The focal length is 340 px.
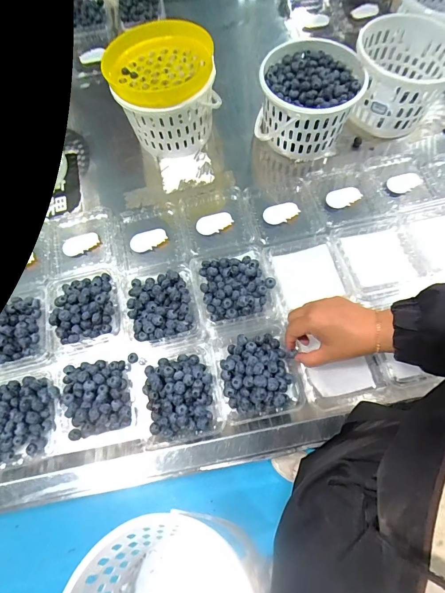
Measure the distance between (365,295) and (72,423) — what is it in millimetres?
471

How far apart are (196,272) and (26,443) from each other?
34.5 cm

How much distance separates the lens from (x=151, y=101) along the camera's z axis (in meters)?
0.58

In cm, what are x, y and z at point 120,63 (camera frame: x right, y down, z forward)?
(-18.7, -42.9, 62.8)

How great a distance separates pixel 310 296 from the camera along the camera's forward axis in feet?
2.10

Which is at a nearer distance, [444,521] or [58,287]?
[444,521]

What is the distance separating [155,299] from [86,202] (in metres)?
0.27

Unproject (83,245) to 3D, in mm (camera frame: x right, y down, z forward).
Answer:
(-247, -90, 607)

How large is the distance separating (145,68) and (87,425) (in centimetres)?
64.3

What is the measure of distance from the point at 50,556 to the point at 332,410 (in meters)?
1.28

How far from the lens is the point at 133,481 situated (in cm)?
46.1

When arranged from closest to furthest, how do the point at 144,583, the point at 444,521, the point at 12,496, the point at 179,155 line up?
the point at 444,521 → the point at 144,583 → the point at 12,496 → the point at 179,155

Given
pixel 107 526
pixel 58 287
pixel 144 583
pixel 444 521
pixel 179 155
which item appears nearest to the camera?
pixel 444 521

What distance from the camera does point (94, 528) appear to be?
1216mm

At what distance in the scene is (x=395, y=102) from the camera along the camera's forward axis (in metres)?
0.59

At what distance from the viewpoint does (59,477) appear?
1.490 feet

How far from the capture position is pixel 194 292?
20.90 inches

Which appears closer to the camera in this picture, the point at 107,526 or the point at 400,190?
the point at 400,190

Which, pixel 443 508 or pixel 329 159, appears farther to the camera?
pixel 329 159

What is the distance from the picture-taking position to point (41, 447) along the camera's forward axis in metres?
0.48

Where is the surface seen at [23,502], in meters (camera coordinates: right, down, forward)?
(-0.259, 0.267, 0.444)

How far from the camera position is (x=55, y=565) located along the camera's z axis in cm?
117.6

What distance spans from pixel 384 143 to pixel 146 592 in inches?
31.93
